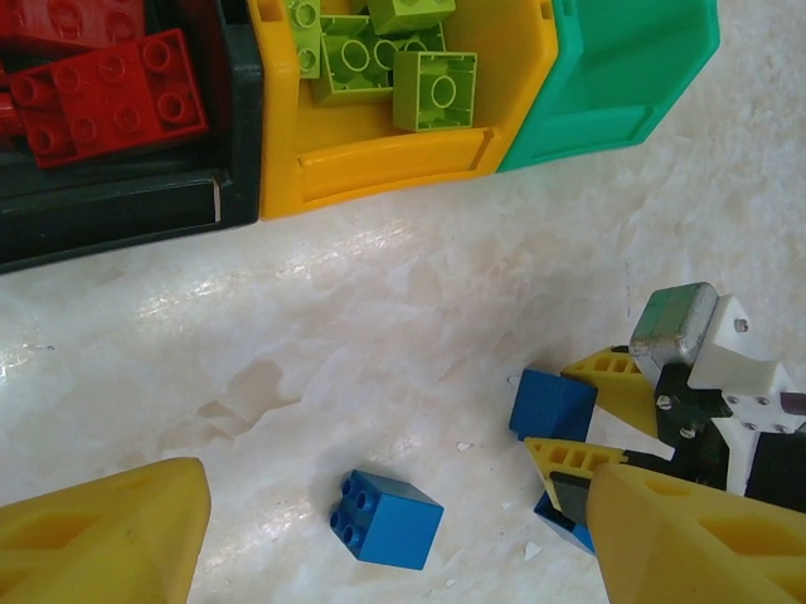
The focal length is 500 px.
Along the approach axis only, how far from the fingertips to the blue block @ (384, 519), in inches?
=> That'd be 3.6 inches.
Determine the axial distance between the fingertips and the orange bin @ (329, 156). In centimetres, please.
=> 12.4 centimetres ahead.
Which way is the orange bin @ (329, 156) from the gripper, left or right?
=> It's left for the orange bin @ (329, 156).
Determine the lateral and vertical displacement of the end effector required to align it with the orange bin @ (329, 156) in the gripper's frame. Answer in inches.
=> Move 1.0 inches left and 1.6 inches up.
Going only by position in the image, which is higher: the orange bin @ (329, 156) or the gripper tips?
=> In the image, the orange bin @ (329, 156) appears higher than the gripper tips.
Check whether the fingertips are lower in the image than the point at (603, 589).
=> No.
